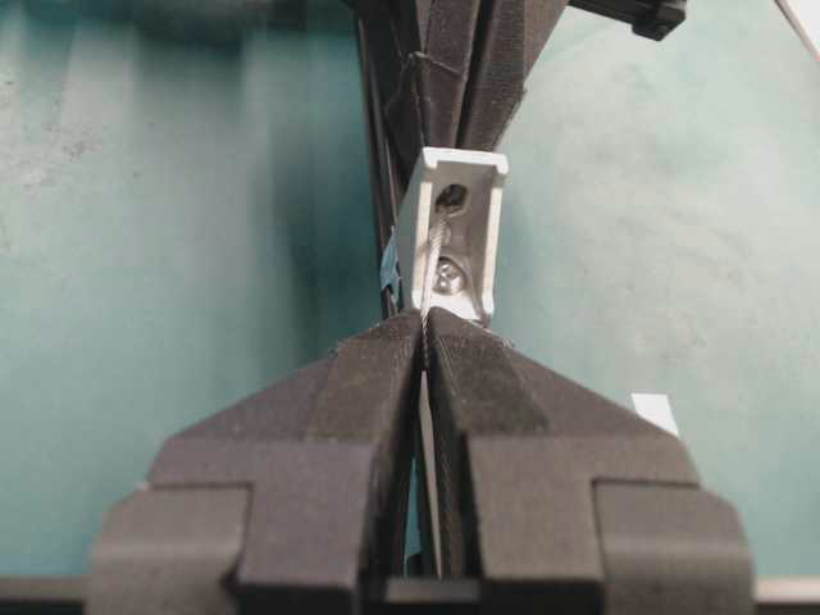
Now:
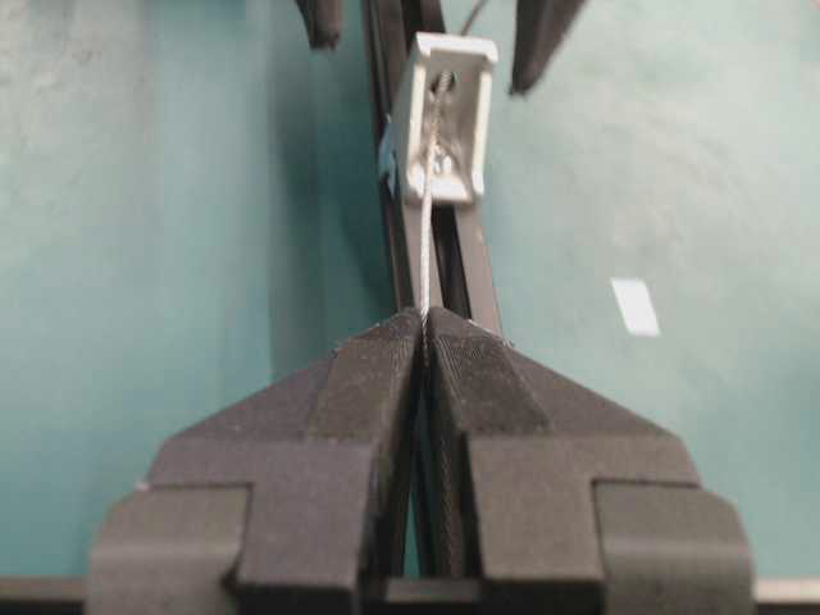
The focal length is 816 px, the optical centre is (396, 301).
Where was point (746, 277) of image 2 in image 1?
[772, 385]
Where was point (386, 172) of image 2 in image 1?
[389, 285]
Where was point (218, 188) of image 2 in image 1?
[211, 293]
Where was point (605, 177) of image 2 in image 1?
[621, 276]
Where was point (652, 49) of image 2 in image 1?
[668, 135]
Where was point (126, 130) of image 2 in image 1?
[116, 228]
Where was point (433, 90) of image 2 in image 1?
[440, 201]
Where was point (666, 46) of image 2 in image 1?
[683, 132]
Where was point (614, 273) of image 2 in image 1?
[634, 387]
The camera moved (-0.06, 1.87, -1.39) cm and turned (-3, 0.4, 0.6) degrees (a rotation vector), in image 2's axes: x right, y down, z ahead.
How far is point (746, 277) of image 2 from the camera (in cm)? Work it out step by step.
Match in image 1: (772, 385)
Lens distortion: small
Without the rotation = (772, 385) rotated by (3, -0.4, -0.6) degrees = (764, 338)
Shift in y = 338 - 277 = 61 px
Pixels from centre = 338 - 301 = 37 px
Depth = (focal length * move down - pixels from centre * move ahead) / shift = (816 * 1.87 - 37 * (-1.39)) / 61 = (1525.92 - (-51.43)) / 61 = 1577.35 / 61 = 25.9 cm
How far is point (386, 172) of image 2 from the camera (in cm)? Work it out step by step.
Match in image 1: (389, 285)
Lens distortion: small
Without the rotation = (389, 285) rotated by (3, -0.4, -0.6) degrees = (383, 242)
Shift in y = 242 - 172 = 70 px
Pixels from centre = 242 - 301 = -59 px
Depth = (focal length * move down - pixels from centre * move ahead) / shift = (816 * 1.87 - (-59) * (-1.39)) / 70 = (1525.92 - 82.01) / 70 = 1443.91 / 70 = 20.6 cm
